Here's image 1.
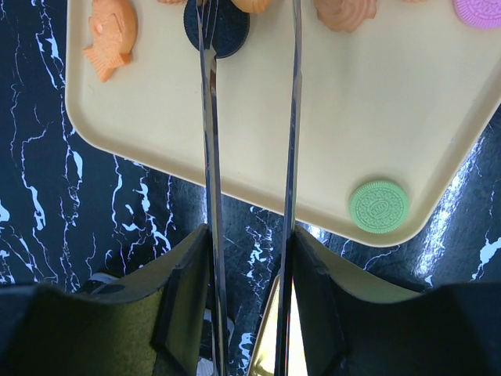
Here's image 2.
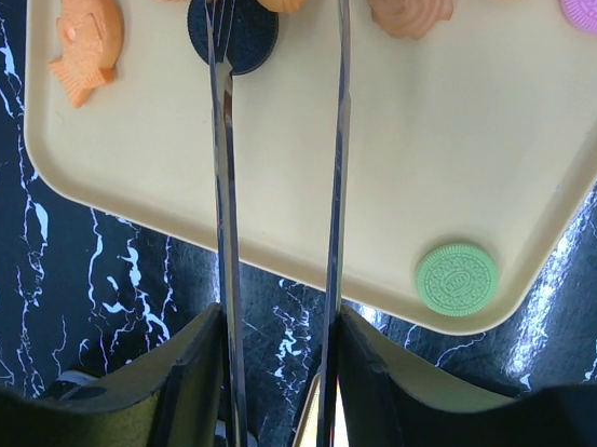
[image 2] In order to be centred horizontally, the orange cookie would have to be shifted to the left.
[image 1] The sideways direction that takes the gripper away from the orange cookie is left.
